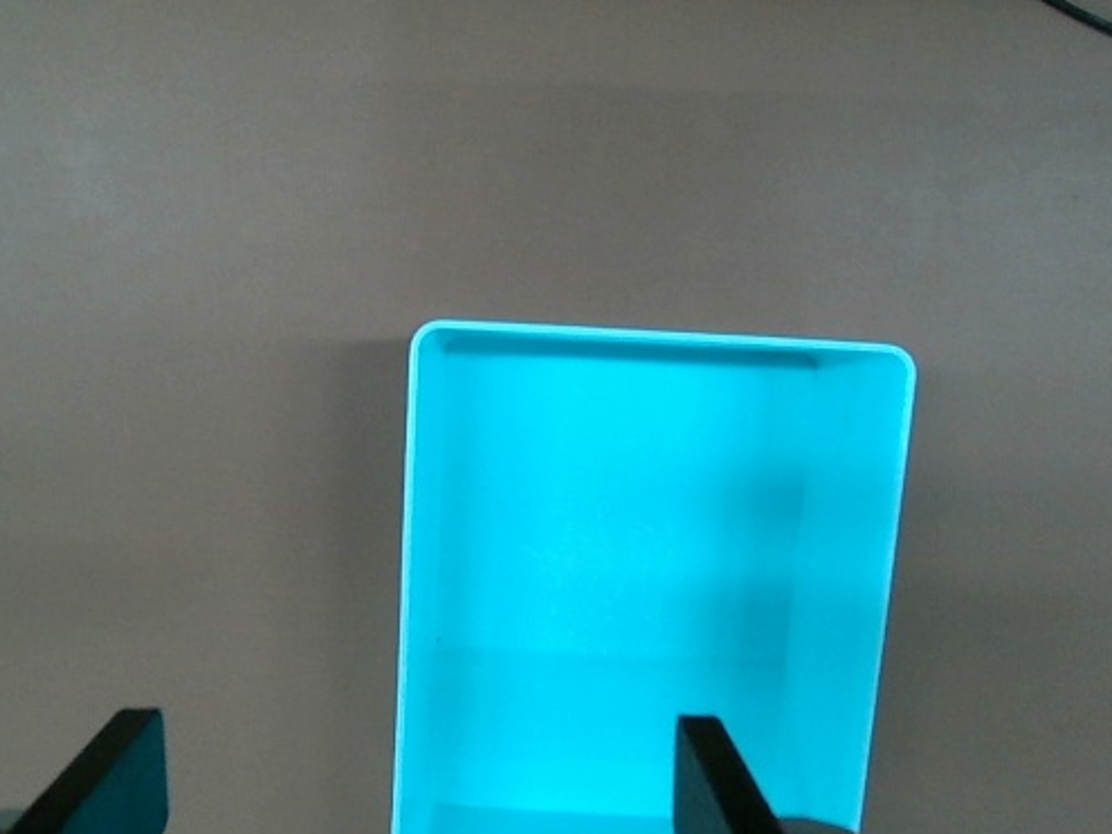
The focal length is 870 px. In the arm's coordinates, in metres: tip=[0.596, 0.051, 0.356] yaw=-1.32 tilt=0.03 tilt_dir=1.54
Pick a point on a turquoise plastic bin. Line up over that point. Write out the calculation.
Turquoise plastic bin: pixel (652, 515)
Going straight down, the gripper lands at: (477, 453)
Gap right in the image ≈ 0.105 m
Gap up in the image ≈ -0.039 m
Image right, in the arm's axes = (cos(yaw), sin(yaw)) = (cos(-1.32), sin(-1.32)) = (0.248, -0.969)
Image up, in the arm's axes = (-sin(yaw), cos(yaw)) = (0.969, 0.248)
Move = gap right * image right + gap up * image up = 0.105 * (0.248, -0.969) + (-0.039) * (0.969, 0.248) = (-0.012, -0.111) m
Target = tip + move = (0.596, 0.051) + (-0.012, -0.111) = (0.584, -0.060) m
Distance to move = sqrt((-0.012)^2 + (-0.111)^2) = 0.112 m
Already lined up (within 0.02 m)? 0.112 >= 0.02, so no
